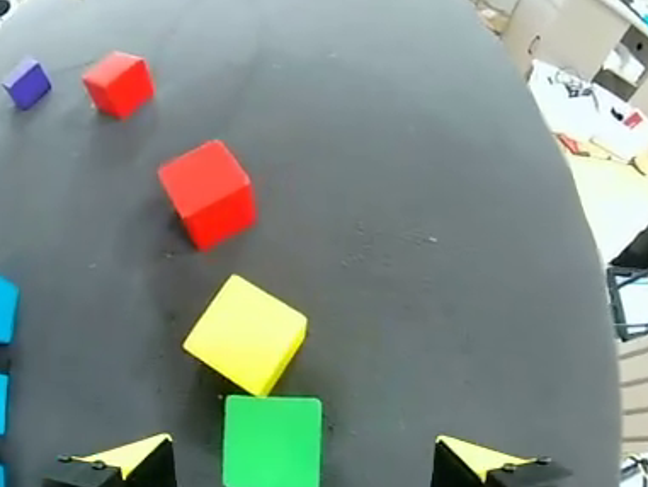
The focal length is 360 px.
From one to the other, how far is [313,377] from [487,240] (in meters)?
0.111

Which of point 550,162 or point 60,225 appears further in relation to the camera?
point 550,162

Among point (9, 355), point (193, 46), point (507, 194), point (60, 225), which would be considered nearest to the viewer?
point (9, 355)

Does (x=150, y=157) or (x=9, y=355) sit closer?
(x=9, y=355)

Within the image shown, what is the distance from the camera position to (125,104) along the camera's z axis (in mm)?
186

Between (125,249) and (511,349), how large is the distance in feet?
0.618

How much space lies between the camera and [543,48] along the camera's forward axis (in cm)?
130.4

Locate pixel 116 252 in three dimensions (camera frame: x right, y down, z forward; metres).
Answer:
(-0.098, 0.001, 0.151)

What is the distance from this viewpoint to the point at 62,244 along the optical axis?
0.494ft

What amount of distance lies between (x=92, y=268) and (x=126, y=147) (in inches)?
3.02

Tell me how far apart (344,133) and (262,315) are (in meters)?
0.122

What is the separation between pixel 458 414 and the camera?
0.131 metres

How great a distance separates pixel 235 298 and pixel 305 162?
9.3 centimetres

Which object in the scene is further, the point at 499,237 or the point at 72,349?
the point at 499,237

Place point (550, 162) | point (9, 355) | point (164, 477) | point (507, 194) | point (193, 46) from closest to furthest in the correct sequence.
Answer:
point (164, 477), point (9, 355), point (507, 194), point (550, 162), point (193, 46)

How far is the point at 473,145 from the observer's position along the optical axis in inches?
8.01

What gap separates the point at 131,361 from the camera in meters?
0.128

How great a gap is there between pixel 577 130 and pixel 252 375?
194.5 centimetres

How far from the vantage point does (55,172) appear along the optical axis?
0.563 ft

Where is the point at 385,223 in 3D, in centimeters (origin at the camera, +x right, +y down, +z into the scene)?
(2.9, -1.0, 16.9)

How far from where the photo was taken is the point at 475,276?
16.2 cm

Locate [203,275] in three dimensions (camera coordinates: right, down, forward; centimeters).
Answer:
(-5.2, 1.3, 14.9)

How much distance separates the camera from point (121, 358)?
128mm
